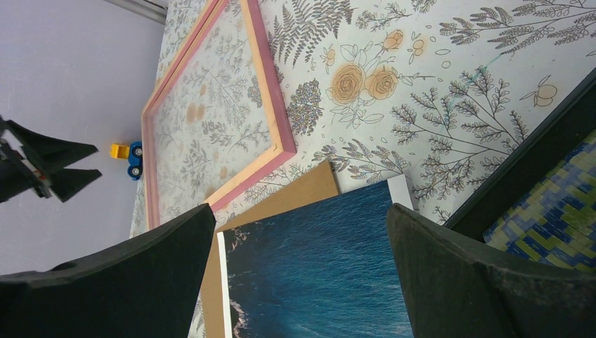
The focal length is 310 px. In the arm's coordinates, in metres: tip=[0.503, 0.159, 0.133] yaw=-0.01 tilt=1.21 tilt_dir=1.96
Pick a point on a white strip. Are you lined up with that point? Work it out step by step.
White strip: at (226, 309)
Where the gripper would land if it went straight down: (416, 213)
Gap right in the picture ≈ -0.272 m
Gap up in the picture ≈ -0.122 m
Picture right, in the arm's axes = (cos(yaw), sin(yaw)) = (cos(-0.01), sin(-0.01)) = (1.000, -0.010)
Picture up, in the arm's axes = (-sin(yaw), cos(yaw)) = (0.010, 1.000)
Move = gap right × picture right + gap up × picture up = -0.272 × (1.000, -0.010) + (-0.122) × (0.010, 1.000) = (-0.273, -0.119) m
New position = tip + move = (0.503, 0.159) + (-0.273, -0.119) = (0.230, 0.040) m
Distance to move = √((-0.273)² + (-0.119)²) = 0.298 m
Lined up (within 0.02 m)? 0.298 ≥ 0.02, so no
